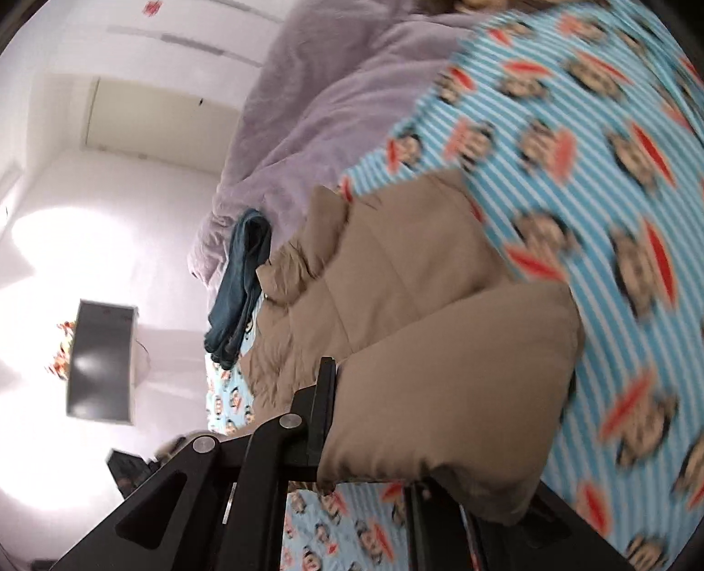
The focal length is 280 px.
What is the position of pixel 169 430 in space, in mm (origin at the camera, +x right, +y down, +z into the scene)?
(-1035, 818, 1188)

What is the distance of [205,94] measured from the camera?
146.1 cm

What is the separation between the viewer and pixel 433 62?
363 millimetres

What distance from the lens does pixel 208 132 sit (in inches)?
77.19

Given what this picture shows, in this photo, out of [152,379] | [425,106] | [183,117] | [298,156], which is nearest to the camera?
[425,106]

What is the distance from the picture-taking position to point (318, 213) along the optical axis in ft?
1.37

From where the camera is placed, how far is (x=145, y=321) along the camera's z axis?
1.40 metres

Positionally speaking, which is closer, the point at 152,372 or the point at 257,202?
the point at 257,202

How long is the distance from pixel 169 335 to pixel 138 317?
0.24 m

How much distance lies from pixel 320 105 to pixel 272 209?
0.31 m

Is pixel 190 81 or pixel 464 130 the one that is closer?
pixel 464 130

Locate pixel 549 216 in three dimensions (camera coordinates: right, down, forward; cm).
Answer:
(18.7, -6.7, 21.3)

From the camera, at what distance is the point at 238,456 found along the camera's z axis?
2.65 inches

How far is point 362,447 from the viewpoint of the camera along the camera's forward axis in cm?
6.4

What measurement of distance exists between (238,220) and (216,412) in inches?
23.29

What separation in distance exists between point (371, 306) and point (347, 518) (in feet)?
1.03

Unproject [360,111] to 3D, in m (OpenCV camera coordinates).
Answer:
(0.020, -0.361, 0.503)

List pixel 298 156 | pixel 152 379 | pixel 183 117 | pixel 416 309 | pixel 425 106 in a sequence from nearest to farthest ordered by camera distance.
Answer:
pixel 416 309, pixel 425 106, pixel 298 156, pixel 152 379, pixel 183 117

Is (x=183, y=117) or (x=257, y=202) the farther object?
(x=183, y=117)

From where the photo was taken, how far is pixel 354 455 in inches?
2.50

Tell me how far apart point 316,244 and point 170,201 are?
2.23m

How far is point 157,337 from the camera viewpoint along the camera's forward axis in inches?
55.51

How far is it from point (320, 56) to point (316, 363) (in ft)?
2.43
